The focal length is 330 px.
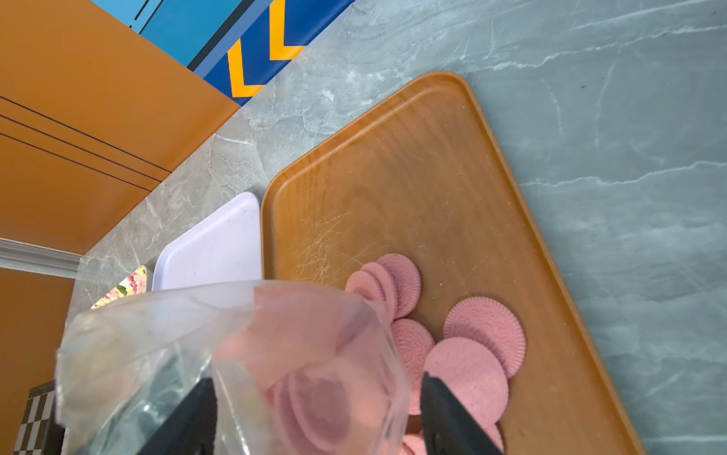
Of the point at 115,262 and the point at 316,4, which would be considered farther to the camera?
the point at 115,262

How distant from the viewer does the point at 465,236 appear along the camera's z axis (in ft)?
0.749

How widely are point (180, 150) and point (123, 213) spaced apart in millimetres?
234

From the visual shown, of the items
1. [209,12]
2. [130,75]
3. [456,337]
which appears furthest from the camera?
[130,75]

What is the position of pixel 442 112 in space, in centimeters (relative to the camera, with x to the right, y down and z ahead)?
(5.9, -8.4, 26.3)

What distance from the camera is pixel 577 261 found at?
7.74 inches

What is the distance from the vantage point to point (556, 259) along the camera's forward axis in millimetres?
202

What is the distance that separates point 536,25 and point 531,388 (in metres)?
0.219

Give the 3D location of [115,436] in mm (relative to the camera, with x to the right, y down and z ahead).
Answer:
(-74, 58, 92)

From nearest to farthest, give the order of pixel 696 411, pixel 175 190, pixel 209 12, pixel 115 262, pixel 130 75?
pixel 696 411 < pixel 209 12 < pixel 130 75 < pixel 175 190 < pixel 115 262

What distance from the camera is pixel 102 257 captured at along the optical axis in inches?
23.78

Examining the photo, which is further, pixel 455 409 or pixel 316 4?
pixel 316 4

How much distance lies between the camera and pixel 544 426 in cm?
18.4

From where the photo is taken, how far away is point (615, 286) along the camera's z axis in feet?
0.609

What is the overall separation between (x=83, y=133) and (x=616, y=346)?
647 mm

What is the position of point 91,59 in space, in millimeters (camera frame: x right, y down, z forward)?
(-350, -200, 369)

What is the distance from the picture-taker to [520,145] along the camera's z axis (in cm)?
22.8

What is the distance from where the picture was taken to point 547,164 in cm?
21.7

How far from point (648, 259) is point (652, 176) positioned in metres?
0.040

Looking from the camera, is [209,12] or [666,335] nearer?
[666,335]

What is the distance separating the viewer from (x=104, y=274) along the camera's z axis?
575mm

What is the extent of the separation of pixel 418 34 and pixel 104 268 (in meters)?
0.665

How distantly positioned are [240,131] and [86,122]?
9.70 inches
